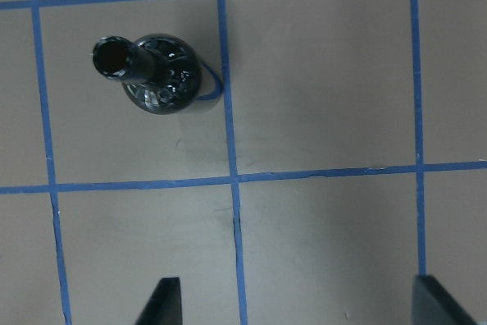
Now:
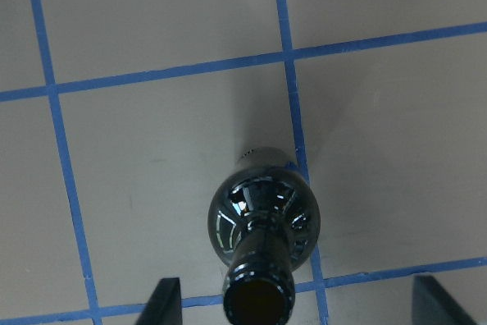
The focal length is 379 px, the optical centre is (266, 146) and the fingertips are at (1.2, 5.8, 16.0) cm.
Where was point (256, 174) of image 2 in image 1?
[159, 37]
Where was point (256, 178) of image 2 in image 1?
[160, 38]
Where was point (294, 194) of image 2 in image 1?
[185, 57]
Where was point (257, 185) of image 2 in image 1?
[158, 41]
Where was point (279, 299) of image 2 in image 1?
[124, 58]
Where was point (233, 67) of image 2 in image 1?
out of view
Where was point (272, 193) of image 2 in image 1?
[168, 49]
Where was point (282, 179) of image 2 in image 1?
[182, 46]
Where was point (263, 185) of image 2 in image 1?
[164, 42]
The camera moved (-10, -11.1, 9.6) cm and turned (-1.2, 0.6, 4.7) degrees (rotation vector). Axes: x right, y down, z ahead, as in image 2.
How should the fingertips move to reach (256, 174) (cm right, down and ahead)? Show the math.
In image 1: (159, 37)
Lens distortion: small
Without the rotation = (159, 37) rotated by (1.2, -0.6, -4.7) degrees = (145, 37)
Parallax in y = 37 - 174 = -137 px
Pixels from centre = 37 - 146 = -109 px
Depth = (focal length * move down - pixels from centre * move ahead) / parallax = (379 * (-11.1) - (-109) * 9.6) / (-137) = (-4206.9 - (-1046.4)) / (-137) = -3160.5 / (-137) = 23.1 cm
Right of the camera = (x - centre x) * depth / focal length = (256 - 266) * 23.1 / 379 = -0.6 cm
Down from the camera = (y - centre y) * depth / focal length = (174 - 146) * 23.1 / 379 = 1.7 cm
Offset = (right, down, depth) - fingertips = (-0.6, 1.7, 23.1) - (1.2, 5.8, 16.0) = (-1.8, -4.1, 7.1) cm
Between the fingers? no
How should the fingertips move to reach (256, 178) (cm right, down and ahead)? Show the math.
In image 1: (160, 38)
Lens distortion: small
Without the rotation = (160, 38) rotated by (1.2, -0.6, -4.7) degrees = (146, 38)
Parallax in y = 38 - 178 = -140 px
Pixels from centre = 38 - 146 = -108 px
Depth = (focal length * move down - pixels from centre * move ahead) / parallax = (379 * (-11.1) - (-108) * 9.6) / (-140) = (-4206.9 - (-1036.8)) / (-140) = -3170.1 / (-140) = 22.6 cm
Right of the camera = (x - centre x) * depth / focal length = (256 - 266) * 22.6 / 379 = -0.6 cm
Down from the camera = (y - centre y) * depth / focal length = (178 - 146) * 22.6 / 379 = 1.9 cm
Offset = (right, down, depth) - fingertips = (-0.6, 1.9, 22.6) - (1.2, 5.8, 16.0) = (-1.8, -3.9, 6.6) cm
Between the fingers? no
